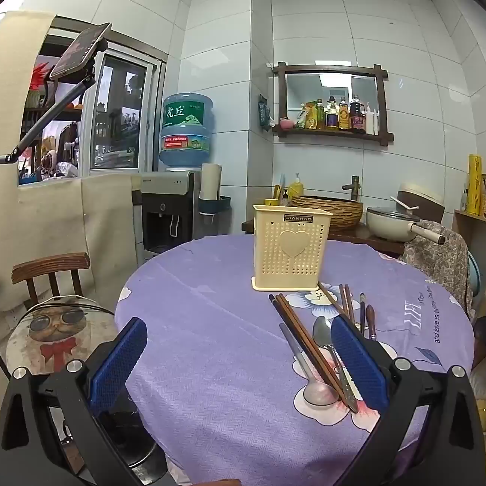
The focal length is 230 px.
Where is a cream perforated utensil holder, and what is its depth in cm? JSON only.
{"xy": [291, 237], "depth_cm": 39.9}
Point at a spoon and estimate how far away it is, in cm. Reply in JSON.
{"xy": [317, 392], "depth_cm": 20.0}
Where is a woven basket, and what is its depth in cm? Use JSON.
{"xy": [347, 211], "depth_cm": 95.8}
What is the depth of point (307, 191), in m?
1.385
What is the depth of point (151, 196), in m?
1.049
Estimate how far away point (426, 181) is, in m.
1.025
